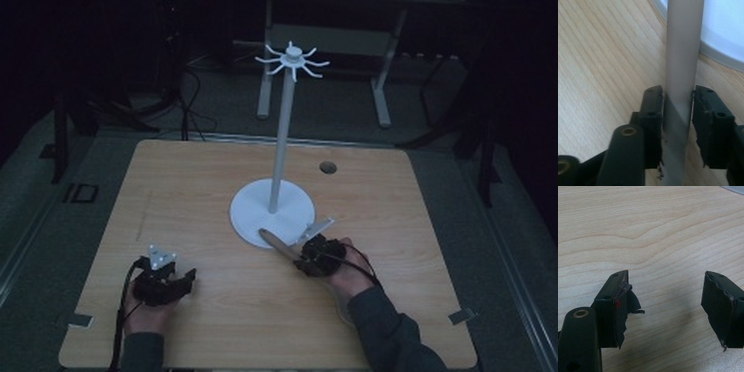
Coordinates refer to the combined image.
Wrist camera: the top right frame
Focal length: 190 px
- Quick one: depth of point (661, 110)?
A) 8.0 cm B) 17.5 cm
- A
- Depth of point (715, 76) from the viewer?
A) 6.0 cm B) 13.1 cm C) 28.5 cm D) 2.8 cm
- B
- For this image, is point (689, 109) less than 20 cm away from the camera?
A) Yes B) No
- A
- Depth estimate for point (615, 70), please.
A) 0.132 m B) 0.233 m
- A
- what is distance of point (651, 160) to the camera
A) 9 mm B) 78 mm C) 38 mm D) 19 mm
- B
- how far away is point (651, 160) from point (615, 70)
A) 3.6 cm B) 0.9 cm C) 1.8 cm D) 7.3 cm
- D
